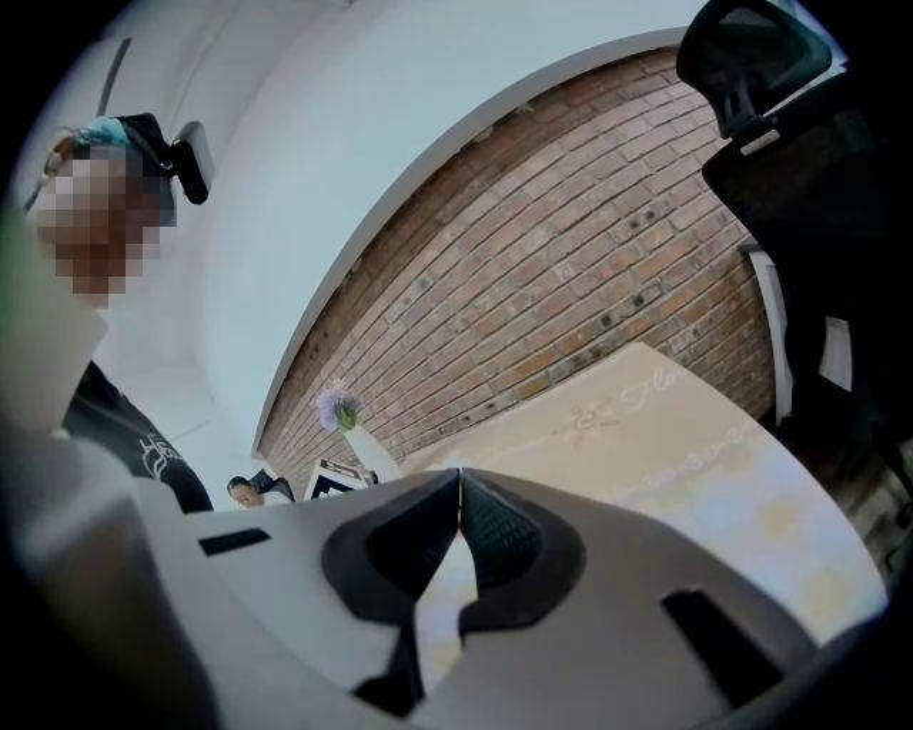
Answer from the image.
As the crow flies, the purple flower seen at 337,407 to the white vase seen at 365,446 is 13.6 cm.
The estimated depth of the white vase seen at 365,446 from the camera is 55.1 cm.
